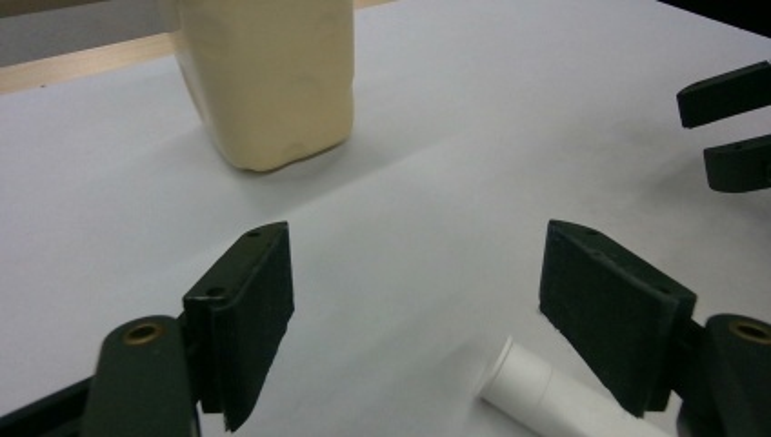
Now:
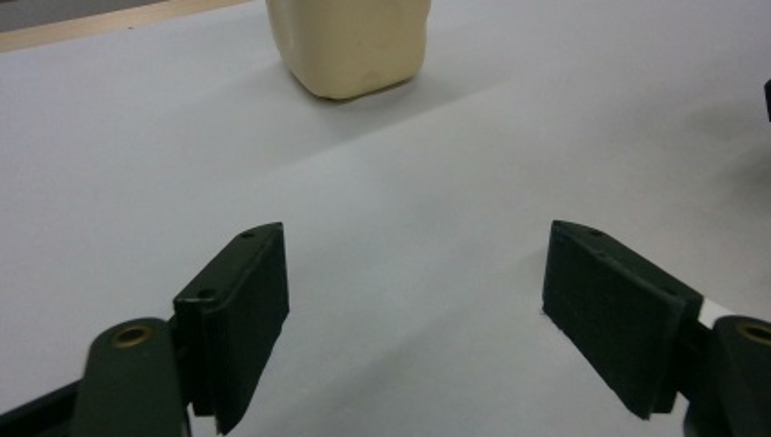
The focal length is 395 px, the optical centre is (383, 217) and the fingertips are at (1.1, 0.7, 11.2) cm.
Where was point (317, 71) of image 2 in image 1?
[236, 145]
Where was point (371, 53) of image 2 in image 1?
[292, 126]
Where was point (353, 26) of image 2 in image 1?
[268, 103]
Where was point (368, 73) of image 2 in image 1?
[291, 144]
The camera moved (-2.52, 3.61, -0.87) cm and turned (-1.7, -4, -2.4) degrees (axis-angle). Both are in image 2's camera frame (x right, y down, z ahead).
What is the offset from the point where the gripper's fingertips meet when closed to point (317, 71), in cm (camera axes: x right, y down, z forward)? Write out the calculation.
Same point in image 1: (236, 145)
Lens distortion: small
Corrected for the turn = (236, 145) rotated by (1.7, 4, 2.4) degrees = (269, 129)
Parallax in y = 129 − 71 = 58 px
Pixels from centre = 129 − 217 = -88 px
Depth = (focal length × move down − pixels from centre × move ahead) / parallax = (395 × 3.61 − (-88) × (-0.87)) / 58 = (1425.95 − 76.56) / 58 = 1349.39 / 58 = 23.3 cm
Right of the camera = (x − centre x) × depth / focal length = (317 − 383) × 23.3 / 395 = -3.9 cm
Down from the camera = (y − centre y) × depth / focal length = (71 − 217) × 23.3 / 395 = -8.6 cm
Offset = (right, down, depth) − fingertips = (-3.9, -8.6, 23.3) − (1.1, 0.7, 11.2) = (-5.0, -9.3, 12.1) cm
Would closing now pinch that exact spot? no
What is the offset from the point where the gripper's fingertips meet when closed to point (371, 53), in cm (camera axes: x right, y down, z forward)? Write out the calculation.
Same point in image 1: (292, 126)
Lens distortion: small
Corrected for the turn = (292, 126) rotated by (1.7, 4, 2.4) degrees = (324, 112)
Parallax in y = 112 − 53 = 59 px
Pixels from centre = 112 − 217 = -105 px
Depth = (focal length × move down − pixels from centre × move ahead) / parallax = (395 × 3.61 − (-105) × (-0.87)) / 59 = (1425.95 − 91.35) / 59 = 1334.6 / 59 = 22.6 cm
Right of the camera = (x − centre x) × depth / focal length = (371 − 383) × 22.6 / 395 = -0.7 cm
Down from the camera = (y − centre y) × depth / focal length = (53 − 217) × 22.6 / 395 = -9.4 cm
Offset = (right, down, depth) − fingertips = (-0.7, -9.4, 22.6) − (1.1, 0.7, 11.2) = (-1.8, -10.1, 11.4) cm
Would closing now pinch that exact spot? no
